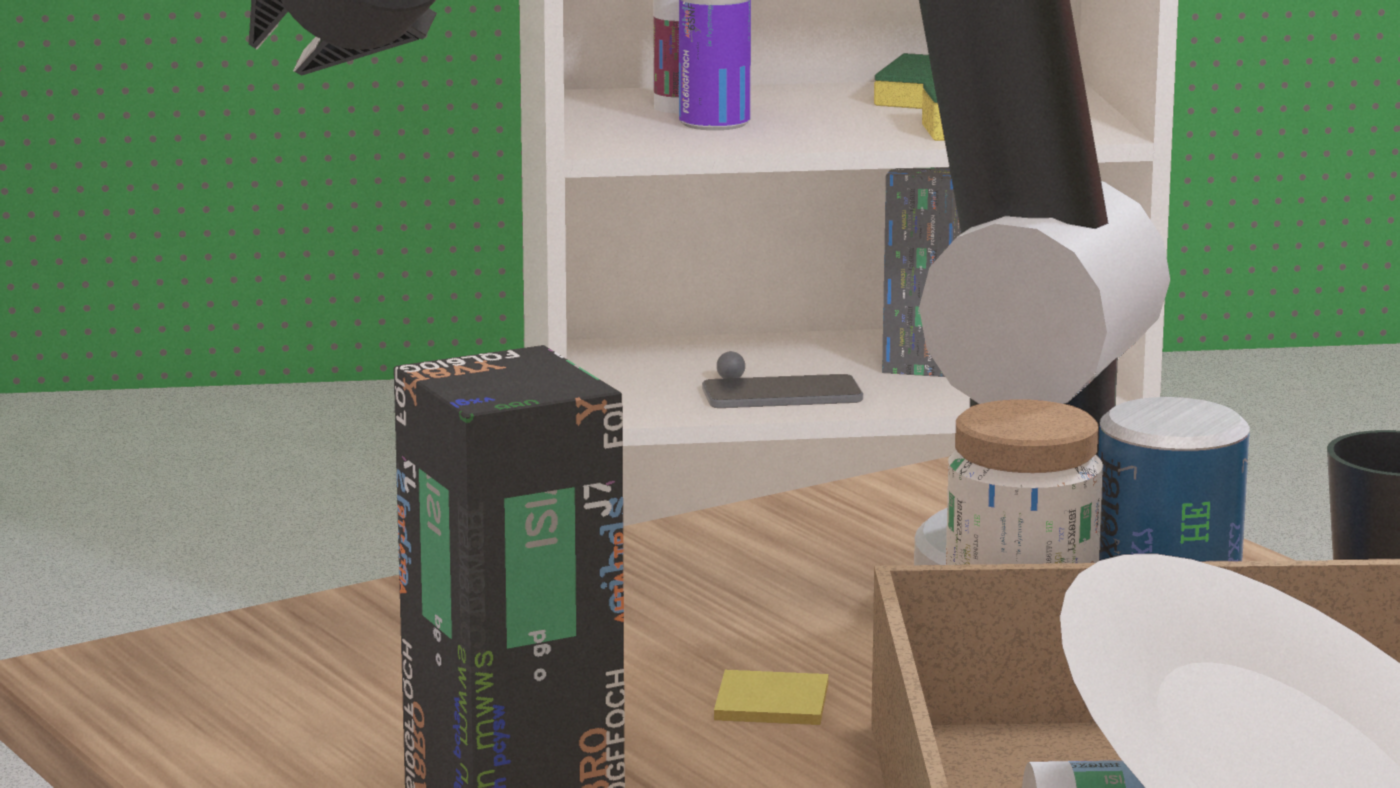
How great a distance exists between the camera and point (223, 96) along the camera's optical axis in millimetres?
3946

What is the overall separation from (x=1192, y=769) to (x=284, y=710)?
1.455ft

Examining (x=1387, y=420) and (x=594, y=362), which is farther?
(x=1387, y=420)

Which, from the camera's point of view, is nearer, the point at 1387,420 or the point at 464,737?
the point at 464,737

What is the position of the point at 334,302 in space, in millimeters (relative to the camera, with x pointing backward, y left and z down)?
(-4038, 442, -111)

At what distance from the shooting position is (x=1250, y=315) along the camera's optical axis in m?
4.194

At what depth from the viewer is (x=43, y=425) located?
153.58 inches

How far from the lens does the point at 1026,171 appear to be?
1.513 m

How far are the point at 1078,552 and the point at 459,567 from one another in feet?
0.998

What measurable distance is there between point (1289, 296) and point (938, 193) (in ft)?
3.889

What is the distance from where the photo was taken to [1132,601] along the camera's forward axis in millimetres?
1289

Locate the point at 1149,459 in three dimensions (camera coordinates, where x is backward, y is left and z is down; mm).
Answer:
(-1460, -197, 29)

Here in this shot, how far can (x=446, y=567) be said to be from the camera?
1308mm

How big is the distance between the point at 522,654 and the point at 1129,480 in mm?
310

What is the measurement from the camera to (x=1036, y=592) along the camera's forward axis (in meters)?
1.438

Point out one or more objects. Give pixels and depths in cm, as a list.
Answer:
- tile [771,697]: 147.8 cm

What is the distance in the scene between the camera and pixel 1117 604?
1.280 m
